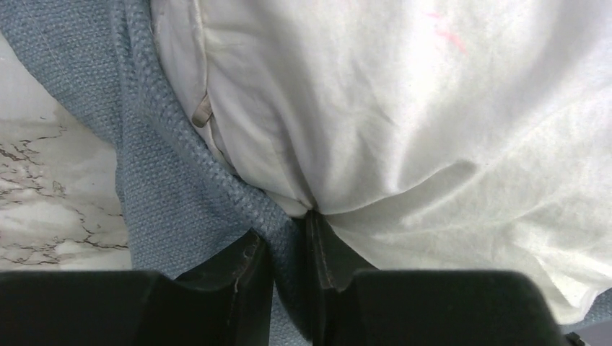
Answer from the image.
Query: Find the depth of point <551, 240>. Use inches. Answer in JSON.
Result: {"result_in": 6.5}
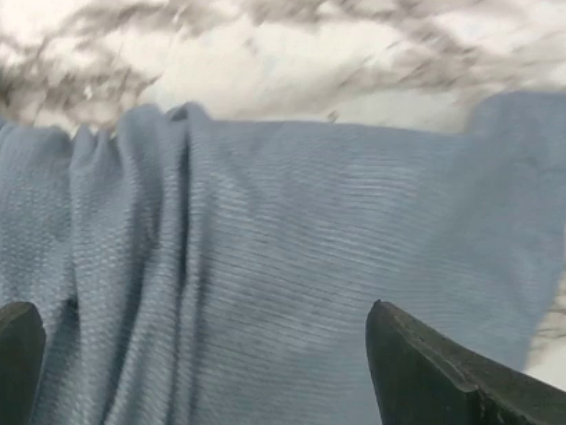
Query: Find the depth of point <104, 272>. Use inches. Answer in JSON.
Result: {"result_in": 8.2}
